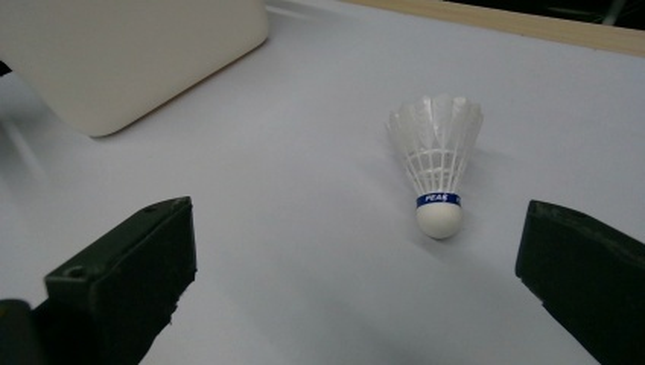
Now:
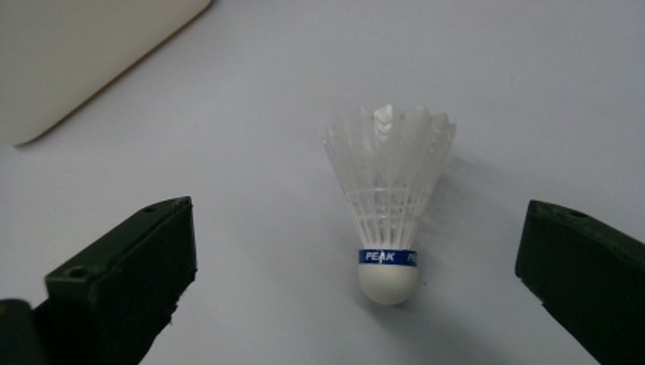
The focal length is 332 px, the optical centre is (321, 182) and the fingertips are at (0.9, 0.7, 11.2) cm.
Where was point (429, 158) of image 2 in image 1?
[469, 133]
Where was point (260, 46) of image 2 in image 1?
[312, 71]
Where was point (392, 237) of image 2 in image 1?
[444, 185]
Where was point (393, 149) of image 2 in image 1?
[446, 123]
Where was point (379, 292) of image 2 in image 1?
[433, 226]
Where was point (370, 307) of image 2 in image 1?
[422, 244]
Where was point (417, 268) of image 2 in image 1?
[461, 211]
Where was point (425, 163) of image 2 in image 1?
[466, 135]
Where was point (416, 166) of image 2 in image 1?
[461, 136]
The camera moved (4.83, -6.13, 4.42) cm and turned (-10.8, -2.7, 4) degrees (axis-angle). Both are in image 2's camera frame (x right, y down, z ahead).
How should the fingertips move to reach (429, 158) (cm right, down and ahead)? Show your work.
In image 1: (469, 133)
Lens distortion: small
Corrected for the turn = (469, 133) rotated by (10.8, 2.7, -4) degrees = (490, 53)
Parallax in y = 53 - 158 = -105 px
Pixels from centre = 53 - 182 = -129 px
Depth = (focal length * move down - pixels from centre * move ahead) / parallax = (332 * (-6.13) - (-129) * 4.42) / (-105) = (-2035.16 - (-570.18)) / (-105) = -1464.98 / (-105) = 14.0 cm
Right of the camera = (x - centre x) * depth / focal length = (429 - 321) * 14.0 / 332 = 4.6 cm
Down from the camera = (y - centre y) * depth / focal length = (158 - 182) * 14.0 / 332 = -1.0 cm
From the fingertips = (right, down, depth) - fingertips = (4.6, -1.0, 14.0) - (0.9, 0.7, 11.2) = (3.7, -1.7, 2.8) cm
Would closing now pinch that exact spot? no
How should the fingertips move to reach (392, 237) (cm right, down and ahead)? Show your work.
In image 1: (444, 185)
Lens distortion: small
Corrected for the turn = (444, 185) rotated by (10.8, 2.7, -4) degrees = (462, 112)
Parallax in y = 112 - 237 = -125 px
Pixels from centre = 112 - 182 = -70 px
Depth = (focal length * move down - pixels from centre * move ahead) / parallax = (332 * (-6.13) - (-70) * 4.42) / (-125) = (-2035.16 - (-309.4)) / (-125) = -1725.76 / (-125) = 13.8 cm
Right of the camera = (x - centre x) * depth / focal length = (392 - 321) * 13.8 / 332 = 3.0 cm
Down from the camera = (y - centre y) * depth / focal length = (237 - 182) * 13.8 / 332 = 2.3 cm
From the fingertips = (right, down, depth) - fingertips = (3.0, 2.3, 13.8) - (0.9, 0.7, 11.2) = (2.1, 1.6, 2.6) cm
Would closing now pinch that exact spot? no
